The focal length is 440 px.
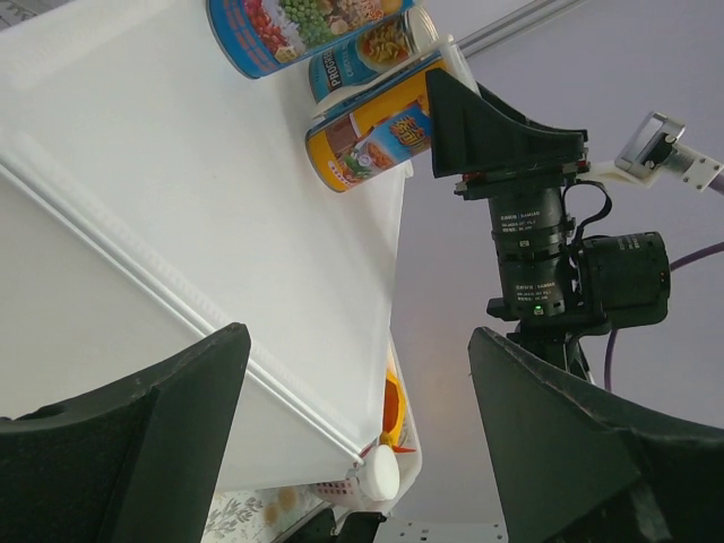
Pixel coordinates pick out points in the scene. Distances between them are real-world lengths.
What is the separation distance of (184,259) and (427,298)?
0.705 meters

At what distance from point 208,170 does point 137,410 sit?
0.196 meters

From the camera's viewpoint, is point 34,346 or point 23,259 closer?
point 23,259

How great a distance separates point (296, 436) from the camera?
0.892 ft

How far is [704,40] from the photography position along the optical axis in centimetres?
70.3

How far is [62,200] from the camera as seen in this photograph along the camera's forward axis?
0.163m

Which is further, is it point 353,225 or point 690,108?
point 690,108

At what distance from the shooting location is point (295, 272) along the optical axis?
29.7cm

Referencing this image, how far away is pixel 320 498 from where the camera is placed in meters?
0.696

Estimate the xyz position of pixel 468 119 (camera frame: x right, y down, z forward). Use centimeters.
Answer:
(7.5, -11.4, 31.6)

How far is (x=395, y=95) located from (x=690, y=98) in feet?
2.110

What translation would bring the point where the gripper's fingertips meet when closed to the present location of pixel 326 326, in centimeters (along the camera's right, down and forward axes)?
(-2.3, 1.5, 15.6)

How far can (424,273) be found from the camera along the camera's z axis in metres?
0.884

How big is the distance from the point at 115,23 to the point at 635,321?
389mm

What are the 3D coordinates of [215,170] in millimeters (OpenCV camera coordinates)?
(-88, -63, 257)

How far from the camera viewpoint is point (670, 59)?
72.1 cm

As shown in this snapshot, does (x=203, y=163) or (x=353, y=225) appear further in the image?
(x=353, y=225)

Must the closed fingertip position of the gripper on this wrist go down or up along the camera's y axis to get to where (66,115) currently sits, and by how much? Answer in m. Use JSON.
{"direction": "up", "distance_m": 0.084}

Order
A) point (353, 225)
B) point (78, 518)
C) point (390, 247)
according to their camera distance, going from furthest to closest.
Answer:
point (390, 247) → point (353, 225) → point (78, 518)

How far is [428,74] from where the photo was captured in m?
0.322

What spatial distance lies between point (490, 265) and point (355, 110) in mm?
539

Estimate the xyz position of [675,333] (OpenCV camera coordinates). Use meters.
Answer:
(0.501, 0.090, 0.699)

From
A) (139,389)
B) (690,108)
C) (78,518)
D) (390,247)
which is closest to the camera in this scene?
(78,518)

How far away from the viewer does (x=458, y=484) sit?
2.752ft

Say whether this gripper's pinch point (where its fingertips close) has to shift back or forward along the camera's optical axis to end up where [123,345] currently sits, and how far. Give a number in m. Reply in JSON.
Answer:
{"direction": "forward", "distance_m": 0.071}

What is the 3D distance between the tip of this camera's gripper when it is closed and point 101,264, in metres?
0.110

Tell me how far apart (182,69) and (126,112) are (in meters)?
0.069
